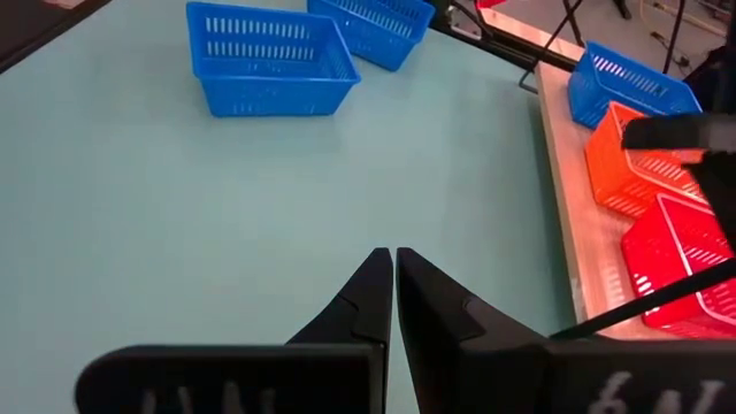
the camera and the surface at [261, 60] more than 200 mm apart?
[A] No
[B] Yes
B
If I'm looking through this camera, how far away is the surface at [607, 192]?
[A] 365 mm
[B] 249 mm
A
If I'm looking through this camera, how far away is the surface at [211, 267]?
[A] 197 mm
[B] 278 mm
B
Report the depth difference of the surface at [414, 239] with respect to the surface at [694, 290].
[A] 239 mm
[B] 67 mm
[C] 127 mm
C
For the surface at [110, 235] and the surface at [189, 74], which is farther from the camera?
[A] the surface at [189, 74]
[B] the surface at [110, 235]
A
